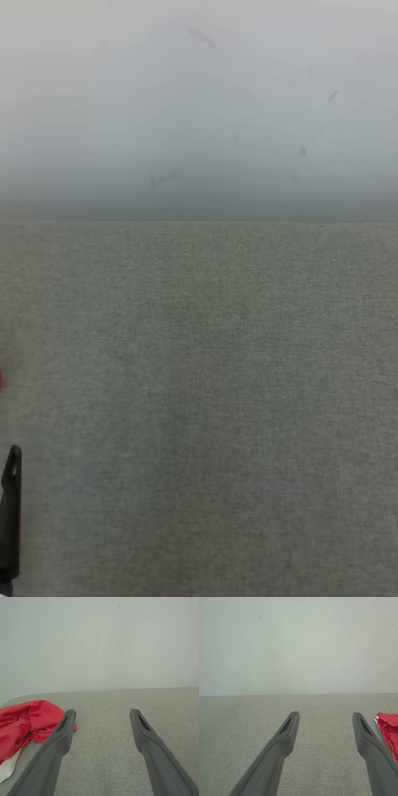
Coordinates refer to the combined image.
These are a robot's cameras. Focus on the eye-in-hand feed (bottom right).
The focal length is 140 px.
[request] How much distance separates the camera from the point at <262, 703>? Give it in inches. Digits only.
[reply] 17.2
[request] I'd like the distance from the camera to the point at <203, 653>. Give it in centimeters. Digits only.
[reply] 74.4
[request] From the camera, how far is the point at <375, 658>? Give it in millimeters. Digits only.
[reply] 573
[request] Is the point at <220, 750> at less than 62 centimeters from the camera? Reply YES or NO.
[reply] YES
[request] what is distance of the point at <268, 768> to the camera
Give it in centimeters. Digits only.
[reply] 6.9
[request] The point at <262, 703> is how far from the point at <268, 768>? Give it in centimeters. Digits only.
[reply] 37.9
